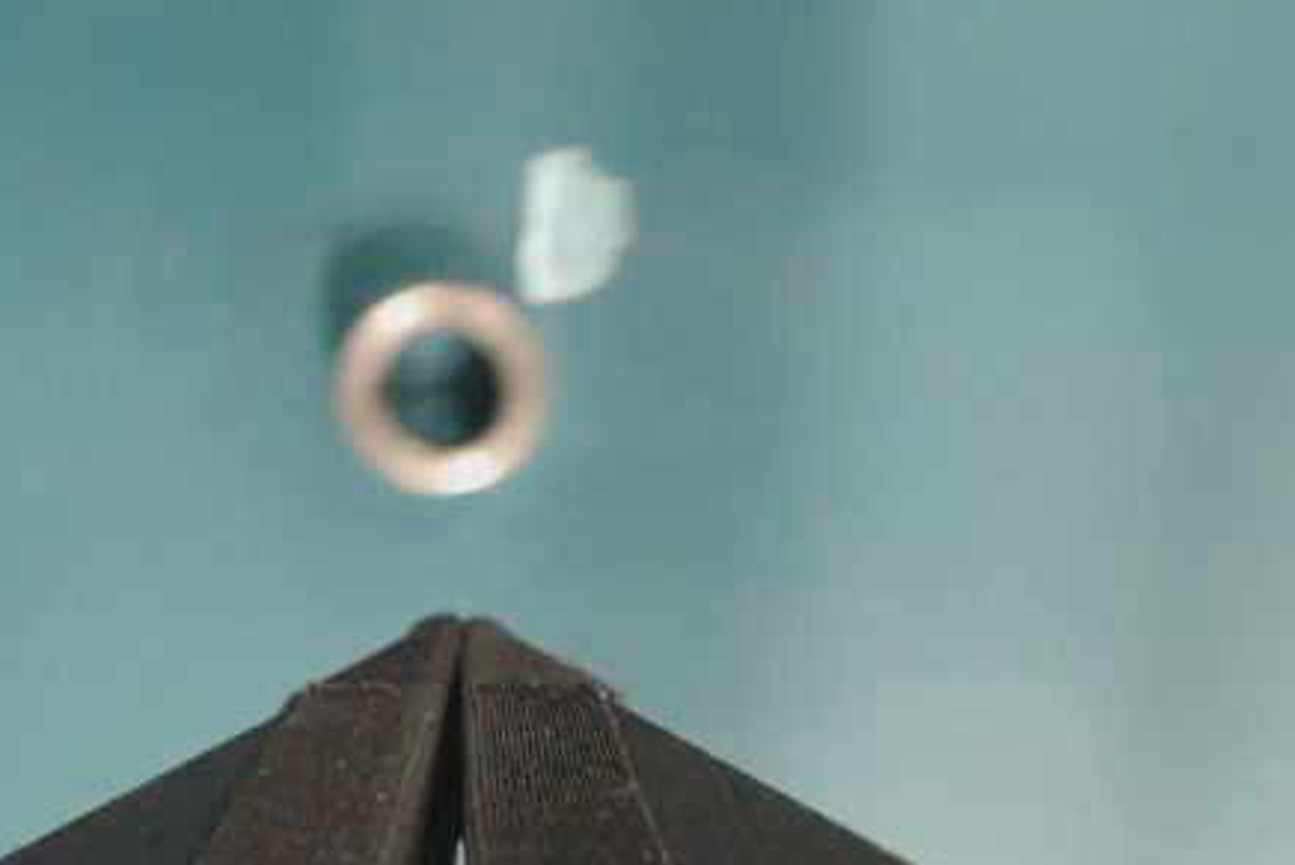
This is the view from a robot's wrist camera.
1. How far from the camera would you say the pale scrap located at (571, 224) is in cm? Roughly is fine.
22
2. I'd like the distance from the camera to the washer located at (447, 390). Answer in cm. Roughly is fine.
23
